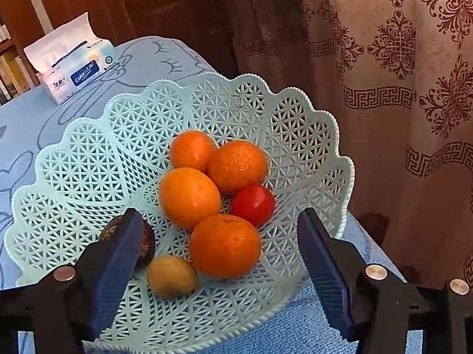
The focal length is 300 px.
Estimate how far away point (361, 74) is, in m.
0.560
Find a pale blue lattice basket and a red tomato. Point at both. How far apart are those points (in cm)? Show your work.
Pale blue lattice basket: at (107, 165), depth: about 23.5 cm
Red tomato: at (251, 202), depth: about 17.4 cm
Gap across the image: about 11.1 cm
Depth gap = 23.5 - 17.4 = 6.1 cm
Total distance = sqrt(gap across the image^2 + depth gap^2) = sqrt(11.1^2 + 6.1^2) = 12.7 cm
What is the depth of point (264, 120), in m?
0.223
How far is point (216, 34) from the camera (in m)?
1.281
